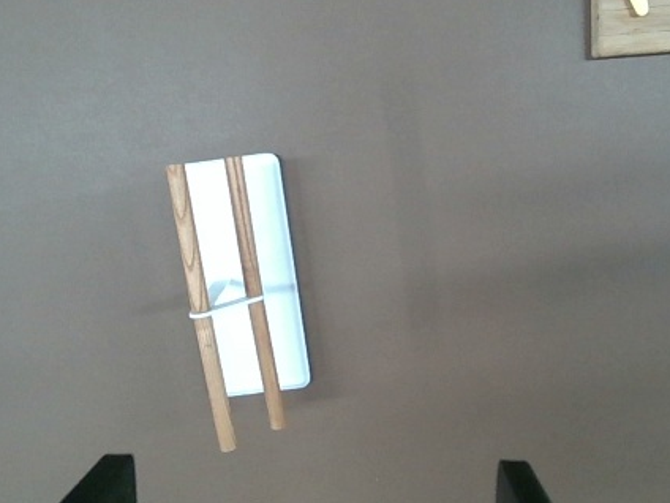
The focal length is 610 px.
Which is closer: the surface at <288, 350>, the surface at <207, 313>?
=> the surface at <207, 313>
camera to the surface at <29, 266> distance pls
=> 62.2 cm
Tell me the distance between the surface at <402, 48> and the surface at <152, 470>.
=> 50.7 cm
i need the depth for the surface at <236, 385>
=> 61.3 cm
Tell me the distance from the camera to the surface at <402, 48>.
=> 58.5 cm
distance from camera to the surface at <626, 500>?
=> 65.9 cm
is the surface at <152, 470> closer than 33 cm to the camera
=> no
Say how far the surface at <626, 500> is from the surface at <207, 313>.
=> 50.9 cm
